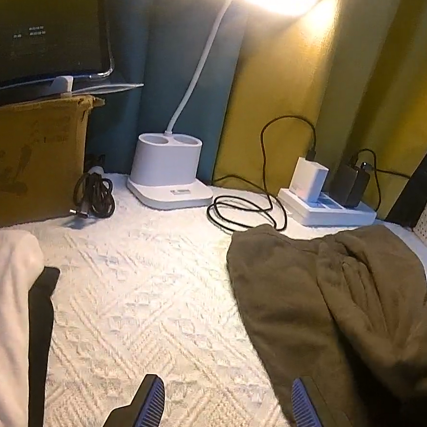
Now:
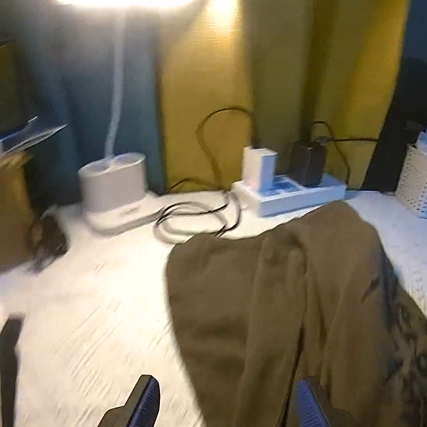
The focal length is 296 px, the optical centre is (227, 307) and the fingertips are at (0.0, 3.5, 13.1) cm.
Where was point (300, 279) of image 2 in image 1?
[355, 285]
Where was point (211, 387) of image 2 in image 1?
[282, 370]
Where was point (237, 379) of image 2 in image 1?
[309, 366]
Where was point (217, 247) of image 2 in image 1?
[280, 241]
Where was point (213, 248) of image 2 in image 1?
[276, 242]
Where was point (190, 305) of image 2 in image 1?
[257, 290]
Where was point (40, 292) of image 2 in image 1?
[83, 249]
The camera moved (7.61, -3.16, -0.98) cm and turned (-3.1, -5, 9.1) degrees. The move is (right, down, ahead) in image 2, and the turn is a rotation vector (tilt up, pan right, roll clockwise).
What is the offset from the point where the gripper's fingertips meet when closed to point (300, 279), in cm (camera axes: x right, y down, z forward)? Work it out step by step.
Same point in image 1: (355, 285)
Lens distortion: too large to triangulate
Depth ≈ 27.3 cm
Right of the camera ≈ 6.9 cm
Down from the camera ≈ -2.7 cm
Offset = (right, down, depth) − fingertips = (6.9, -2.7, 27.3) − (0.0, 3.5, 13.1) = (6.9, -6.2, 14.2) cm
Between the fingers? no
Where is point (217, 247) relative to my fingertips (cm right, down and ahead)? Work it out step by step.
Same point in image 1: (280, 241)
Lens distortion: small
Corrected for the turn = (280, 241) rotated by (3.1, 5, -9.1) degrees = (295, 213)
Disparity in x = 295 − 217 = 78 px
Pixels from centre = 295 − 227 = 68 px
Depth = (focal length × move right − pixels from centre × move ahead) ÷ disparity = (296 × 7.61 − 68 × (-0.98)) ÷ 78 = (2252.56 − (-66.64)) ÷ 78 = 2319.2 ÷ 78 = 29.7 cm
Right of the camera = (x − centre x) × depth ÷ focal length = (217 − 227) × 29.7 ÷ 296 = -1.0 cm
Down from the camera = (y − centre y) × depth ÷ focal length = (247 − 307) × 29.7 ÷ 296 = -6.0 cm
Offset = (right, down, depth) − fingertips = (-1.0, -6.0, 29.7) − (0.0, 3.5, 13.1) = (-1.0, -9.5, 16.6) cm
Between the fingers? no
